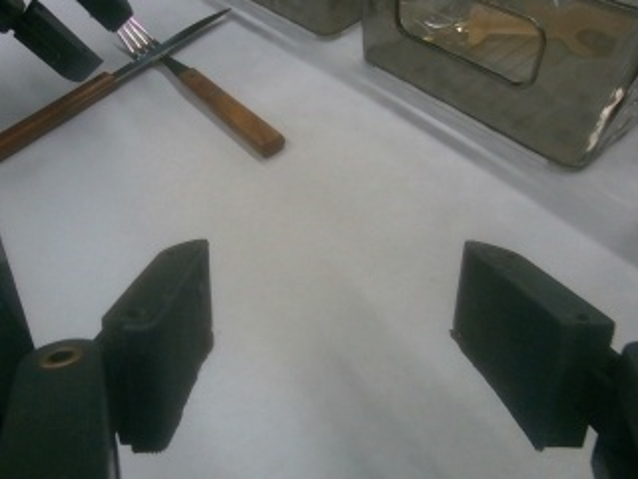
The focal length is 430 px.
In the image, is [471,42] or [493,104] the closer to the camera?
[493,104]

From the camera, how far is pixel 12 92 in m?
0.309

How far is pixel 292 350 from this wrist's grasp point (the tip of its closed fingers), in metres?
0.073

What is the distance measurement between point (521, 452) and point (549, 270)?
7.4cm

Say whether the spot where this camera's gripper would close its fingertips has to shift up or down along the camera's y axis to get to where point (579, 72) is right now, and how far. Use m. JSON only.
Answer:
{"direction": "up", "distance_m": 0.073}

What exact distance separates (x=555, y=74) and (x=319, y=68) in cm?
14.5

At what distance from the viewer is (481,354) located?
9.3 centimetres

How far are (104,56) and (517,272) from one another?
34.5 cm

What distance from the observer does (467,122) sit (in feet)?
0.783

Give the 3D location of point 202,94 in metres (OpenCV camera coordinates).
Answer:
(-0.074, -0.091, 0.269)

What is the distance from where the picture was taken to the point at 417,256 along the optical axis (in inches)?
7.60

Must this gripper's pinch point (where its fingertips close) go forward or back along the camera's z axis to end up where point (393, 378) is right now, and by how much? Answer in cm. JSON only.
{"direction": "forward", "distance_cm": 5.1}

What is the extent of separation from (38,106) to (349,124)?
0.223 meters

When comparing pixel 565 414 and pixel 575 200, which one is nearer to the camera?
pixel 565 414

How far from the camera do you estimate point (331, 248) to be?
0.200 m

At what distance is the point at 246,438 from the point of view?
155mm

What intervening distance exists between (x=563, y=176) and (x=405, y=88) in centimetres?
10.1

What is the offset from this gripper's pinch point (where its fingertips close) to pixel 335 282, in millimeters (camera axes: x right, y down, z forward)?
(5, 12, 77)

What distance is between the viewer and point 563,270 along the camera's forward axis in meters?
0.182

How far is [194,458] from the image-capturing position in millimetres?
153

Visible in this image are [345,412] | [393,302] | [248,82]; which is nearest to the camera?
[345,412]

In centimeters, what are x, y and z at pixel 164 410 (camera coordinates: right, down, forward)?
(-2.5, 2.8, 6.9)

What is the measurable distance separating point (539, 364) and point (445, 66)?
19.3 cm

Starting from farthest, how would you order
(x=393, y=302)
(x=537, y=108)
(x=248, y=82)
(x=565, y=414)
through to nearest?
(x=248, y=82) → (x=537, y=108) → (x=393, y=302) → (x=565, y=414)

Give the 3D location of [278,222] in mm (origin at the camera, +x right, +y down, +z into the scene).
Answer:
(-20, -8, 212)

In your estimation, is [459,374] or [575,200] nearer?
[459,374]

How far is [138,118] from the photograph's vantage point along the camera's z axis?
27.4 centimetres
